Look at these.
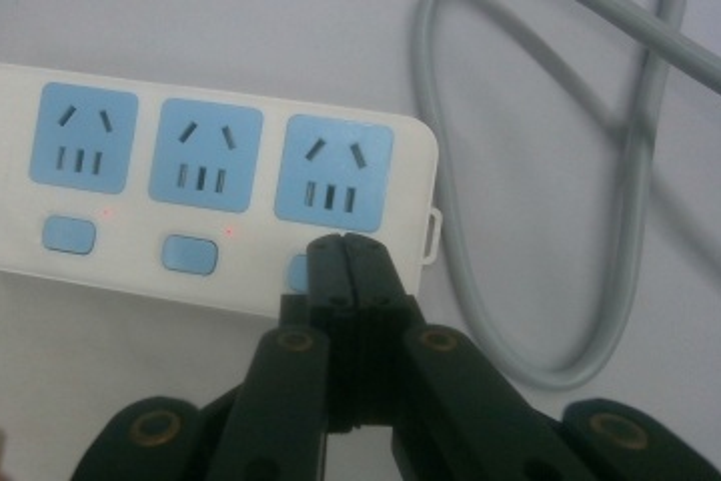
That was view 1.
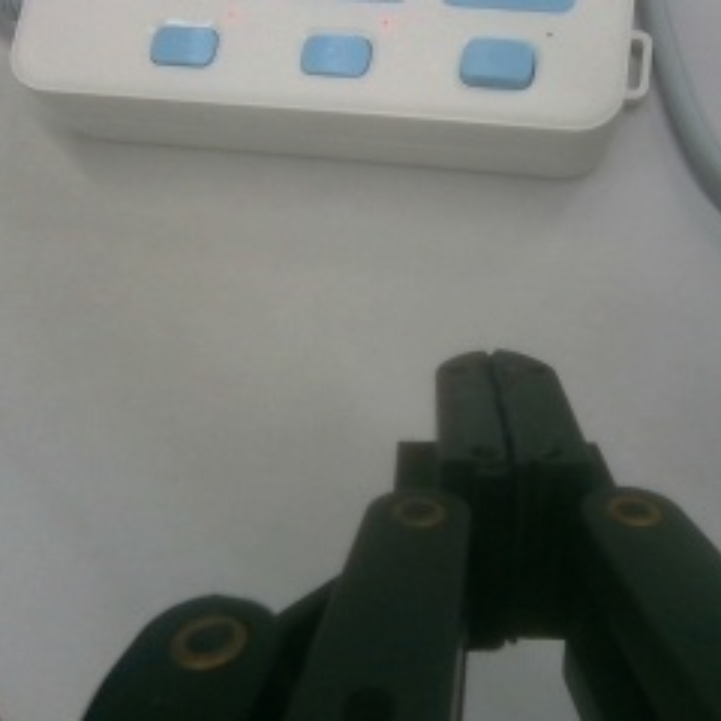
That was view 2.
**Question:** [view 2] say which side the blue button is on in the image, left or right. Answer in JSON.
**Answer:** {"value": "right"}

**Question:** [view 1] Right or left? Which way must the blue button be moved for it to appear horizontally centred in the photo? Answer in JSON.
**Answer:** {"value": "right"}

